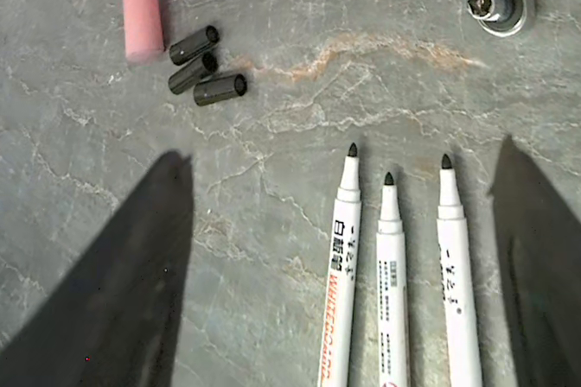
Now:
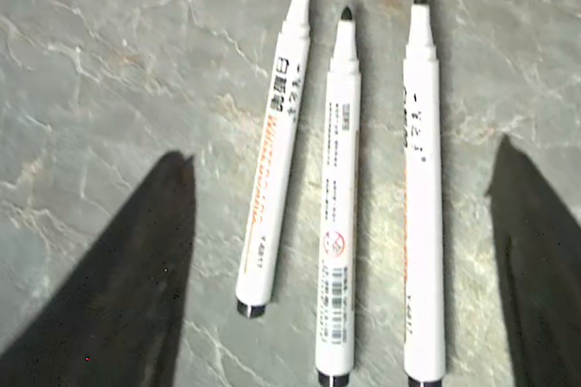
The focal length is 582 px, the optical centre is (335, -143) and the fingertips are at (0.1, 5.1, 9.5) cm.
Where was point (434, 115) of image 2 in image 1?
[465, 269]
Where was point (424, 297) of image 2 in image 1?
out of view
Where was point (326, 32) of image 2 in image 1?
[373, 196]
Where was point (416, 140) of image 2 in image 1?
[451, 293]
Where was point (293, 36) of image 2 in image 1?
[347, 200]
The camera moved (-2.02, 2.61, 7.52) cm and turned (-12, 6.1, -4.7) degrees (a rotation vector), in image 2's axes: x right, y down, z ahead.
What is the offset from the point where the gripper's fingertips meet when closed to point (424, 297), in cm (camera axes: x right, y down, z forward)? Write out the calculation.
In image 1: out of view, so can't triangulate
Depth ≈ 20.5 cm
Right of the camera ≈ 3.1 cm
Down from the camera ≈ 14.5 cm
From the fingertips = (right, down, depth) - fingertips = (3.1, 14.5, 20.5) - (0.1, 5.1, 9.5) = (3.0, 9.4, 11.0) cm
Between the fingers? no
